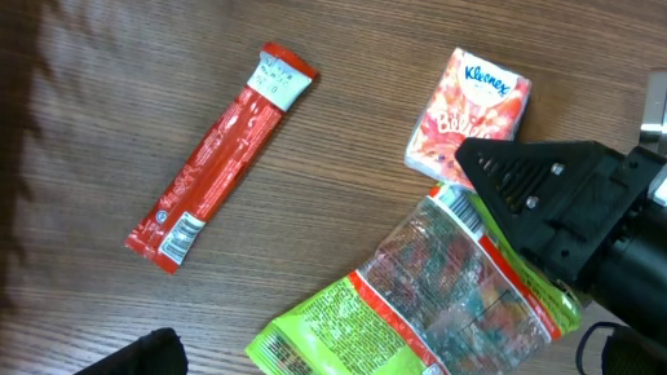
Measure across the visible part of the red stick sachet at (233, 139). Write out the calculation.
Actual span ≈ 15.2 cm
Endpoints: (149, 258), (294, 54)
Span in the image = √((294 - 149)² + (258 - 54)²) = 250 px
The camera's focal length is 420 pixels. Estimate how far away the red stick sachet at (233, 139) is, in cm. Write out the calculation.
Depth = focal length · actual span / span in the image = 420 · 15.2 / 250 = 25.5 cm
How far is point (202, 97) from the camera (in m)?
0.252
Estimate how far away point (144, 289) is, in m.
0.260
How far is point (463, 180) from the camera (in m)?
0.239
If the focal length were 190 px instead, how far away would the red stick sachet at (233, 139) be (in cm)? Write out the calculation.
Depth = focal length · actual span / span in the image = 190 · 15.2 / 250 = 11.6 cm
